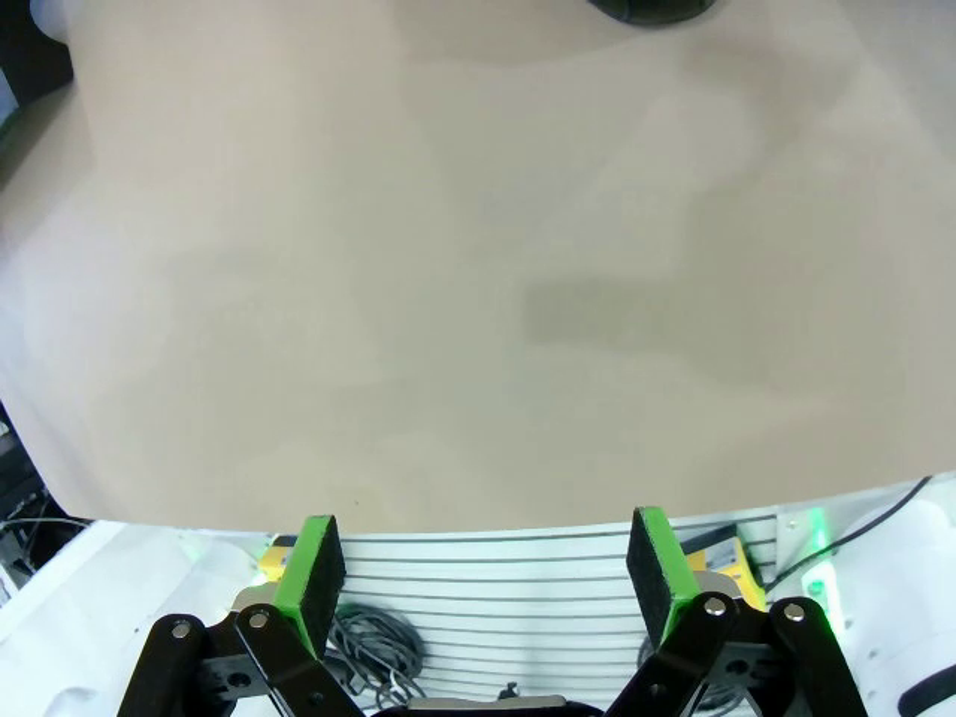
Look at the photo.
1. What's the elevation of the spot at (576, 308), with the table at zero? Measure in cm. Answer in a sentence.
Its height is 0.0 cm.
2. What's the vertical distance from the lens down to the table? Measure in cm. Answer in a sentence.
It's 25.6 cm up.
